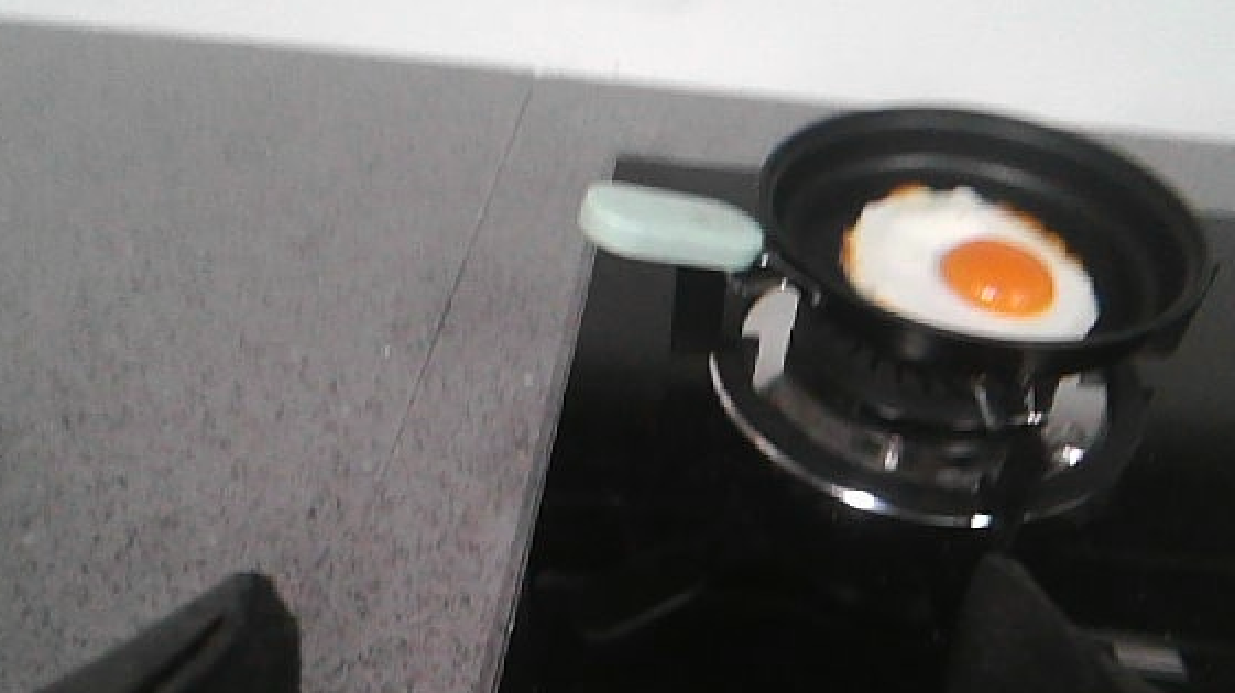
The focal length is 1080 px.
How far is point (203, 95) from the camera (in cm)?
61.9
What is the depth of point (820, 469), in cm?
40.7
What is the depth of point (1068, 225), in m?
0.439
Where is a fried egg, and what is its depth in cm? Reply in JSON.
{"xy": [949, 260], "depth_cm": 39.8}
